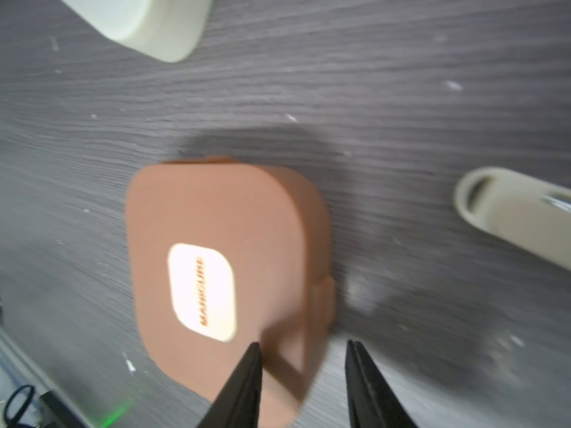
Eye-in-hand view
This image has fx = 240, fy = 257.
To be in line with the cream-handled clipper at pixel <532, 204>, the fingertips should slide 7 centimeters right.
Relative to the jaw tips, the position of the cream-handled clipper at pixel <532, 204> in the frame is higher.
